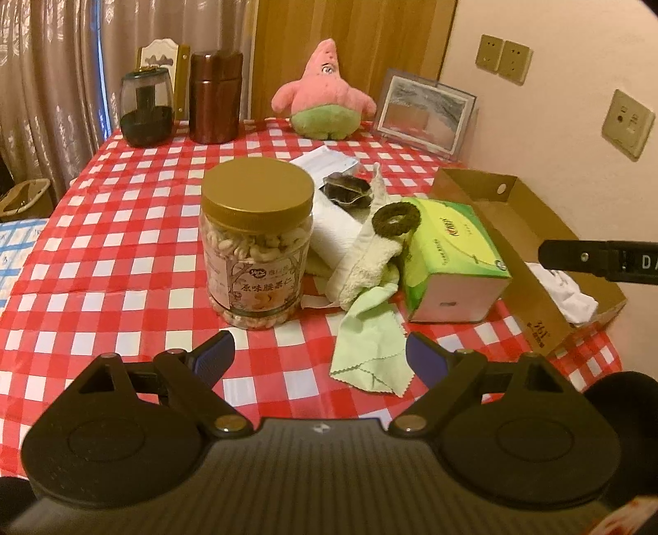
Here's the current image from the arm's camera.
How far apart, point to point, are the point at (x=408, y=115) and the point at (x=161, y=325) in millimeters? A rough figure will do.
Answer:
~659 millimeters
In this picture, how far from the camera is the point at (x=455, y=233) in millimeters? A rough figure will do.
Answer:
~303 millimeters
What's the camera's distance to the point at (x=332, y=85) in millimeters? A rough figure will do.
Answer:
~568 millimeters
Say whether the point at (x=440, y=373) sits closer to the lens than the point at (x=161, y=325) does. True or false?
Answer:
True
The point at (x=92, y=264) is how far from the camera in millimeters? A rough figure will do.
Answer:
~313 millimeters
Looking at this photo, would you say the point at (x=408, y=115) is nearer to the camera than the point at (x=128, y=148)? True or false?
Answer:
False
